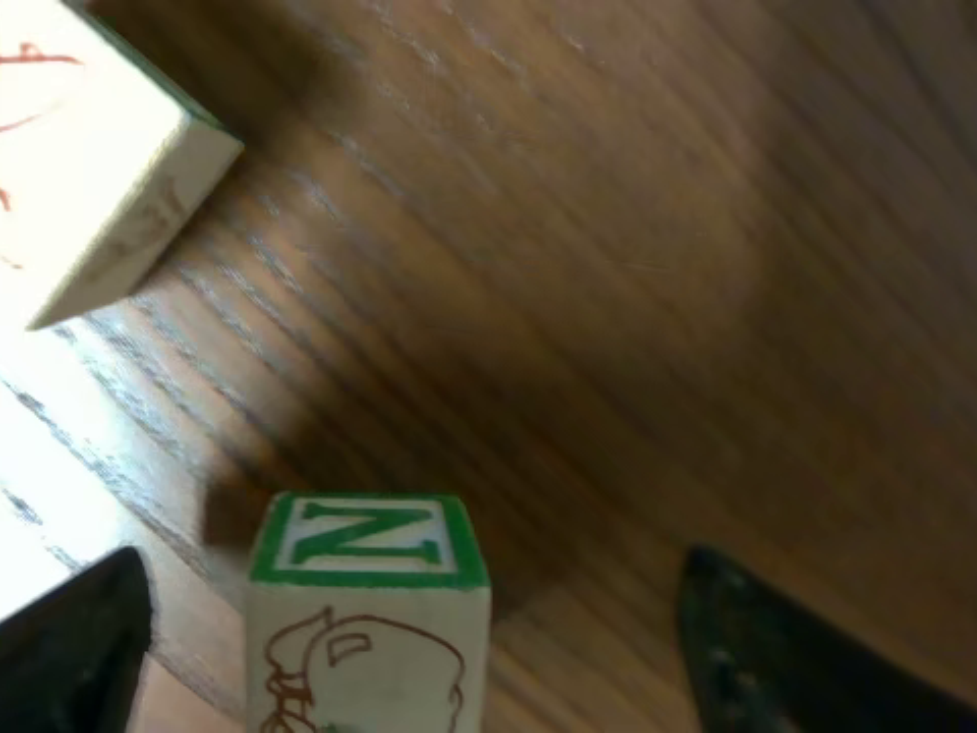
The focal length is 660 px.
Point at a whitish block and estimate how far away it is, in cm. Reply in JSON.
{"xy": [371, 587], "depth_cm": 7.4}
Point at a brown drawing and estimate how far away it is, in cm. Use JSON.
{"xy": [320, 644], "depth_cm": 7.6}
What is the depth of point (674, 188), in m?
0.099
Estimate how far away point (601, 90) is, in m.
0.096
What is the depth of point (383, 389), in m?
0.104
